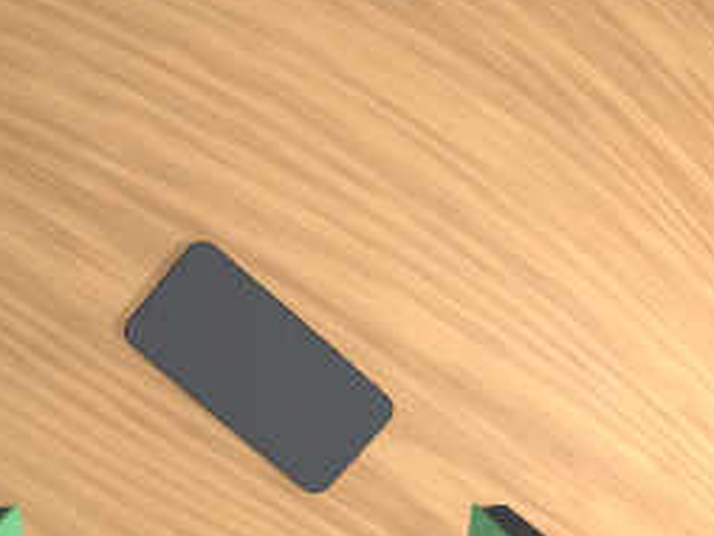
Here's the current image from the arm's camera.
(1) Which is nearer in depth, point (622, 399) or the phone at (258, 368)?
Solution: The phone at (258, 368).
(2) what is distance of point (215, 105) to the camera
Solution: 349 millimeters.
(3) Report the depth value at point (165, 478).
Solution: 333 millimeters.
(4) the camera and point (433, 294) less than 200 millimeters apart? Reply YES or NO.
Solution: NO.
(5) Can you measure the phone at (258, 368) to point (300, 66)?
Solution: 190 millimeters.
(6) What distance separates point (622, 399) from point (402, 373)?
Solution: 172 millimeters.
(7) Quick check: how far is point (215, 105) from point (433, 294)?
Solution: 178 millimeters.
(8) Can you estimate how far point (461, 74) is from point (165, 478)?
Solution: 325 millimeters.
